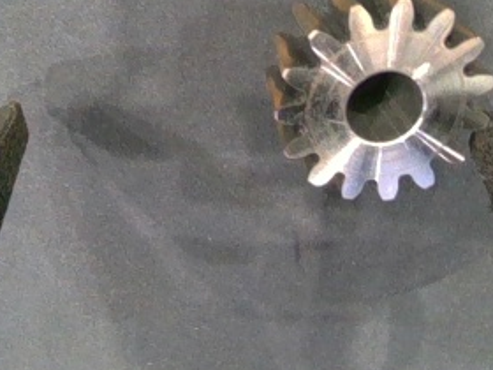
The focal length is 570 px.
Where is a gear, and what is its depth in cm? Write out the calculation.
Pixel: (374, 111)
Edges: (281, 57), (464, 130)
Apparent span = √((464 - 281)² + (130 - 57)²) = 197 px
True span ≈ 3.8 cm
Distance = focal length × true span / apparent span = 570 × 3.8 / 197 = 11.0 cm
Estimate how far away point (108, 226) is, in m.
0.15
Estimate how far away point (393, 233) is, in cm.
15.5
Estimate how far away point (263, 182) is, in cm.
14.8
